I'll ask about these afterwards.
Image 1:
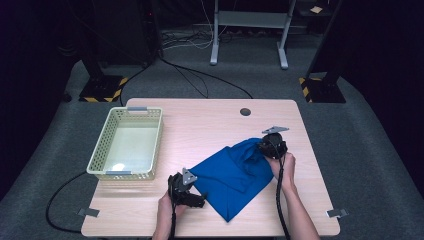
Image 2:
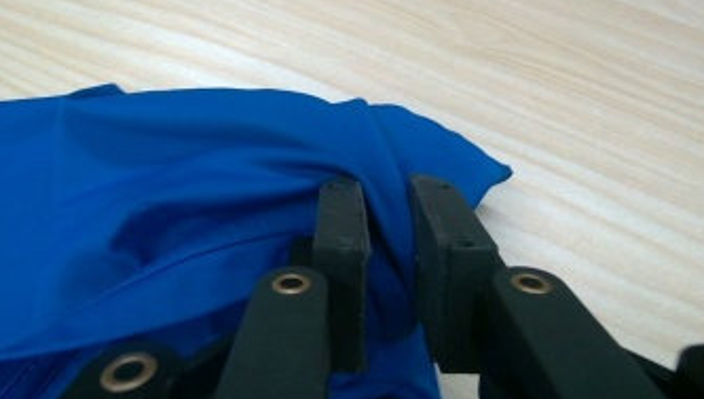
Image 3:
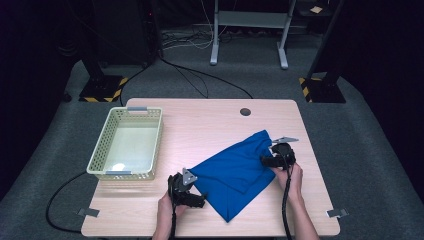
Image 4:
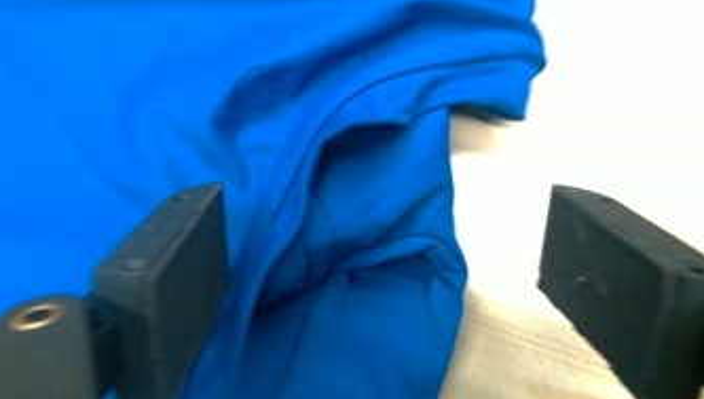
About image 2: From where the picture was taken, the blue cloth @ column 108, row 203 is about 15.4cm away.
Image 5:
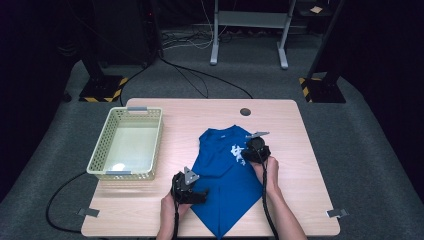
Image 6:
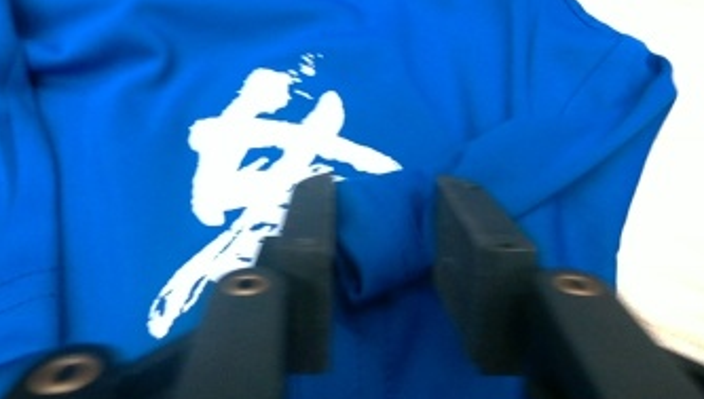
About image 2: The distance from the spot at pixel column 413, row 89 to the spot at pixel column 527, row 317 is 14.1cm.
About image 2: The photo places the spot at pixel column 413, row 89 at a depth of 19.1cm.
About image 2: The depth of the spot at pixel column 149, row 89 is 18.6cm.
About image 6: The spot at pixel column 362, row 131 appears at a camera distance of 10.9cm.
